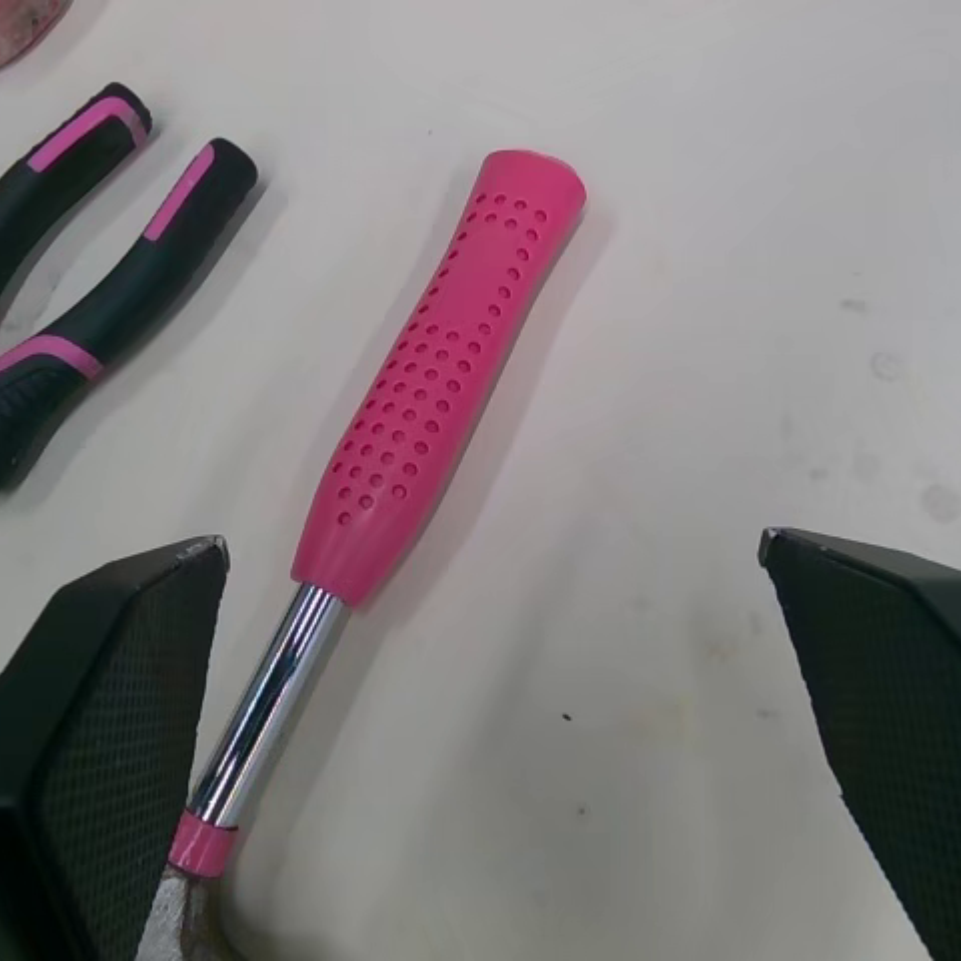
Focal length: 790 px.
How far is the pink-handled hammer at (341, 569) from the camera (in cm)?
15.0
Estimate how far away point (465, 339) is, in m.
0.15
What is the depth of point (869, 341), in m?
0.15
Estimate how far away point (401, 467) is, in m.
0.14
